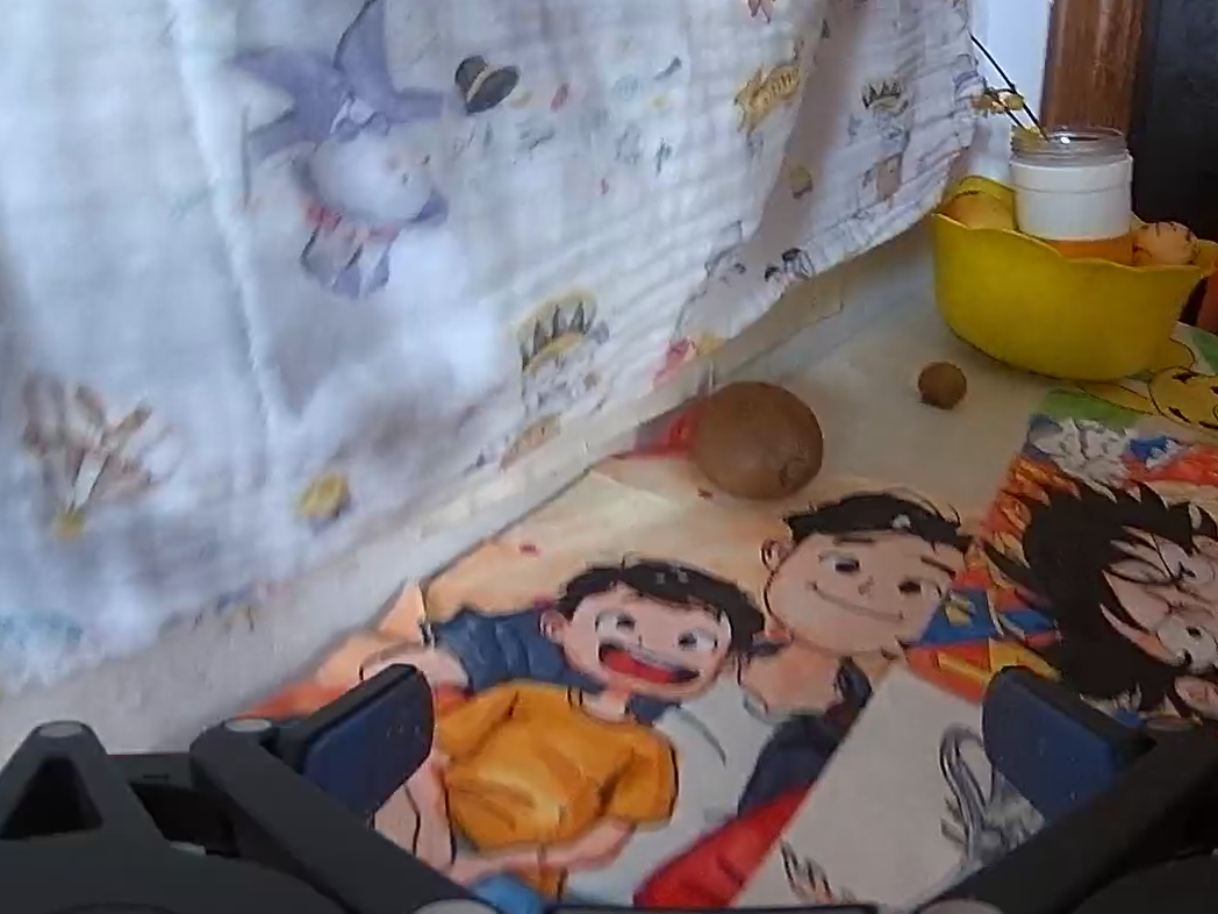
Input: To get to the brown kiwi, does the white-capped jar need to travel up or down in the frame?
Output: Down.
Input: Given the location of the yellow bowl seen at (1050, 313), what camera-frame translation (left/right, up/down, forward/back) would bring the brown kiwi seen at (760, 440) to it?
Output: Right: 18.8 cm, up: 8.2 cm and forward: 12.3 cm.
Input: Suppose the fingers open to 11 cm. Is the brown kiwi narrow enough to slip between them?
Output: Yes.
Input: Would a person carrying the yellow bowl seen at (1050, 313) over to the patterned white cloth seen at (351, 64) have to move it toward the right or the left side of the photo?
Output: Left.
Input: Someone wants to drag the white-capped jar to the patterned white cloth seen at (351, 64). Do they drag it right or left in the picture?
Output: Left.
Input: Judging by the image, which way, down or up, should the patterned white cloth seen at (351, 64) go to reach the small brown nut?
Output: Down.
